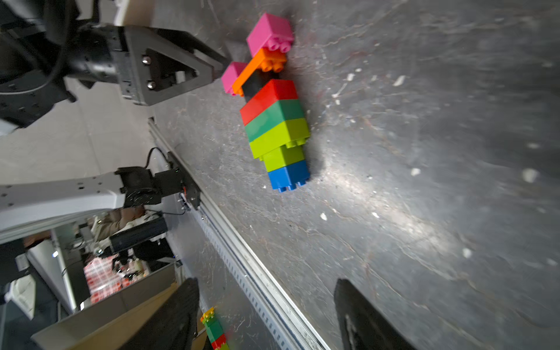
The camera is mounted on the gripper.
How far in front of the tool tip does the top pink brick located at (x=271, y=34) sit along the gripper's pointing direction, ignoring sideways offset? Approx. 149 mm.
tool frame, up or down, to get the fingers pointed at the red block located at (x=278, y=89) Shift up.
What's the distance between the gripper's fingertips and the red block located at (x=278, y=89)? My estimate: 161 mm.
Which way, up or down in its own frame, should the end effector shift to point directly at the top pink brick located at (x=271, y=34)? Go up.
